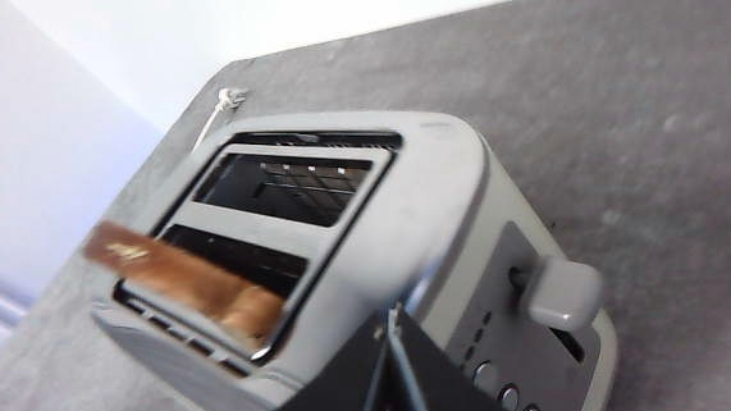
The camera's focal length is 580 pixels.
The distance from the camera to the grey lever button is 0.216 m.
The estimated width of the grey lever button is 0.028 m.
